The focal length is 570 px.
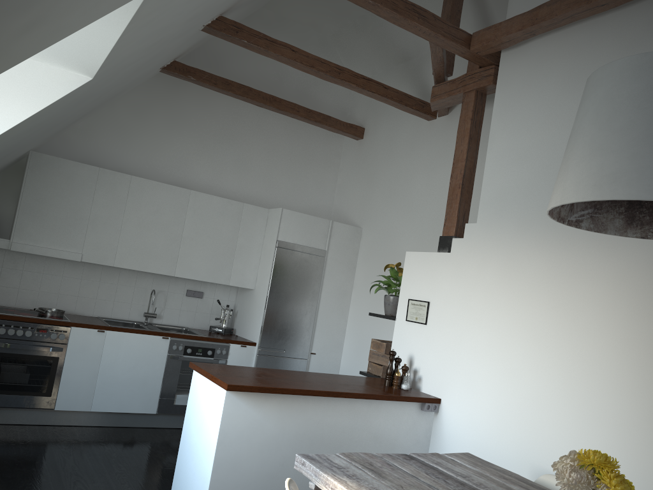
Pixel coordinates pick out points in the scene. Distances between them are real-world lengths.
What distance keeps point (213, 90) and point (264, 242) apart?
173cm

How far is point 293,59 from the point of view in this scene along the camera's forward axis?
4.96m

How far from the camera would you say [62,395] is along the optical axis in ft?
16.3

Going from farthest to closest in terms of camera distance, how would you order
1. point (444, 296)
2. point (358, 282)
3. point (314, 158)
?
point (314, 158) → point (358, 282) → point (444, 296)

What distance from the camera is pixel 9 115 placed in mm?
3237

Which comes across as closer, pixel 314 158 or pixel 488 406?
pixel 488 406

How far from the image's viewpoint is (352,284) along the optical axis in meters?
6.52

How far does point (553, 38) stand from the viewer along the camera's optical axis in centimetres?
388

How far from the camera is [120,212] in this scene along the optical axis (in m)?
5.47

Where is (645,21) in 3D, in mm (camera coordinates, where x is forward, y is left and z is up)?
(3316, -1872, 1311)

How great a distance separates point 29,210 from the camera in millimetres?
5073

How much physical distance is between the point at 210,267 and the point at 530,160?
3.45 metres

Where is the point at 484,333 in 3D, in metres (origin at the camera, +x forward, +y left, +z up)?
(3.91, -1.09, -0.61)

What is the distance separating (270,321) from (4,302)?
8.39ft

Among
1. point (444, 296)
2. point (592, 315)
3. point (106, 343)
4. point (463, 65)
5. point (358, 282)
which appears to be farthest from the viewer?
point (358, 282)

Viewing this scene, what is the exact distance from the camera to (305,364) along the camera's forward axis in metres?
6.18

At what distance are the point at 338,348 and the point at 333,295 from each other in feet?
1.98

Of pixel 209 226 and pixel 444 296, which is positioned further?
pixel 209 226

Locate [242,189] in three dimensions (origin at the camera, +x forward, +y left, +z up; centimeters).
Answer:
(661, 99, 65)

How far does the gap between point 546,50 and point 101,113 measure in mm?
4282

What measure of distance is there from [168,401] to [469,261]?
3191 mm

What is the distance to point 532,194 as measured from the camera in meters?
3.78

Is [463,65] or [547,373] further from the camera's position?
[463,65]
